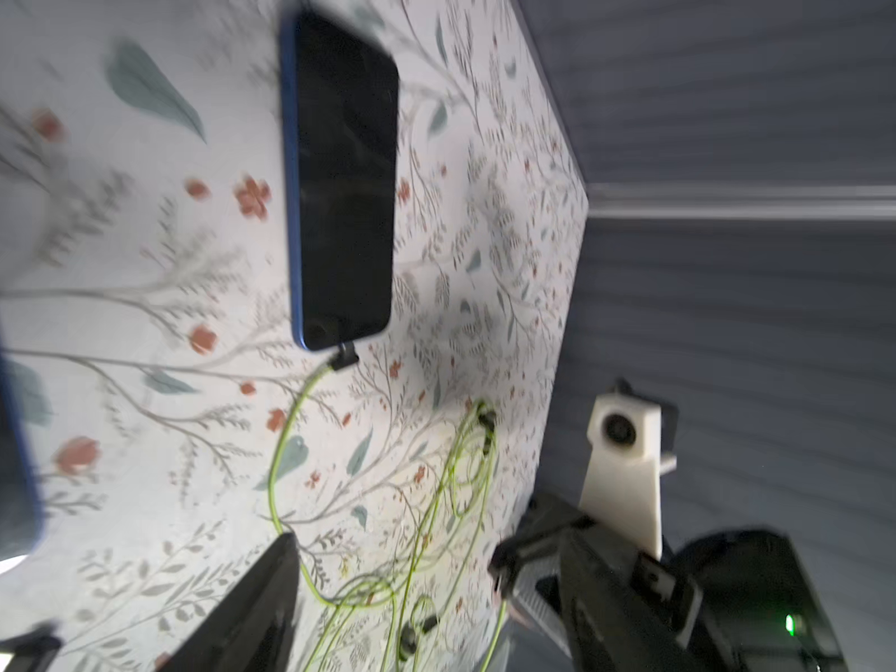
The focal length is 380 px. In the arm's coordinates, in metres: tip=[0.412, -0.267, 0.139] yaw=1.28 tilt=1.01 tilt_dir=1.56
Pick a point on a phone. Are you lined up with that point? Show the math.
Phone: at (338, 75)
Going straight down, the gripper lands at: (193, 428)
Offset right in the image ≈ 0.075 m
Offset up in the image ≈ 0.140 m
Image right, in the arm's axes = (cos(yaw), sin(yaw)) = (cos(1.28), sin(1.28)) = (0.287, 0.958)
Image up, in the arm's axes = (-sin(yaw), cos(yaw)) = (-0.958, 0.287)
Move = offset right · image right + offset up · image up = 0.075 · (0.287, 0.958) + 0.140 · (-0.958, 0.287) = (-0.113, 0.112) m
Target = tip + move = (0.412, -0.267) + (-0.113, 0.112) = (0.299, -0.155) m
Length of the move = √((-0.113)² + 0.112²) = 0.159 m
Lined up (within 0.02 m)? 0.159 ≥ 0.02, so no
